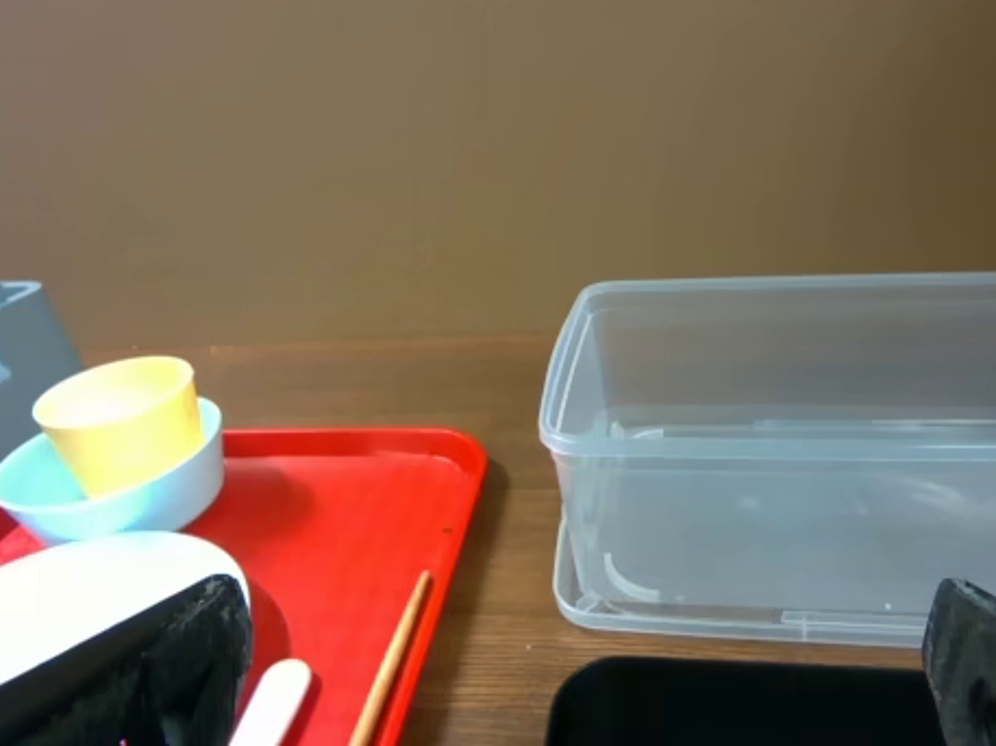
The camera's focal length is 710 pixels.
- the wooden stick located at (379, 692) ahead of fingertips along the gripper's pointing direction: 13.9 centimeters
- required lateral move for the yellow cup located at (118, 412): left
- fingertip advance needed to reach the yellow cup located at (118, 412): 26.1 centimeters
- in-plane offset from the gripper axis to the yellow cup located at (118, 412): 25.9 centimeters left, 11.8 centimeters down
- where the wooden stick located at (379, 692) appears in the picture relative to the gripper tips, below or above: below
